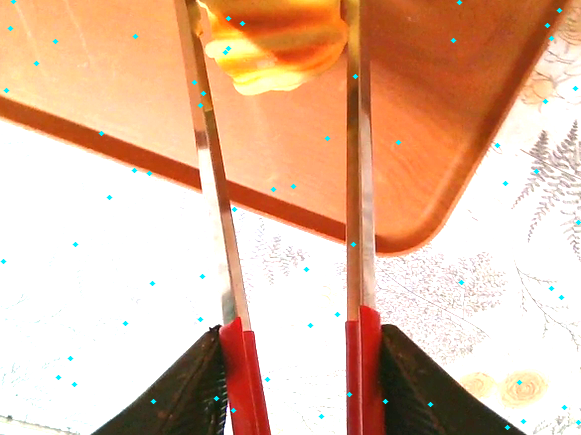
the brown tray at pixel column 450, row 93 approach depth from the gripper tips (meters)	0.145
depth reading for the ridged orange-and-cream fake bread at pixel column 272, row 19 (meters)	0.138
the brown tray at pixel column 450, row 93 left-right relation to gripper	right
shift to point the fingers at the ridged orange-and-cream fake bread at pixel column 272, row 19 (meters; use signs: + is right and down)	(-0.009, -0.073)
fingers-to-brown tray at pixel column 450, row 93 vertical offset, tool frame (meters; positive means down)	-0.037
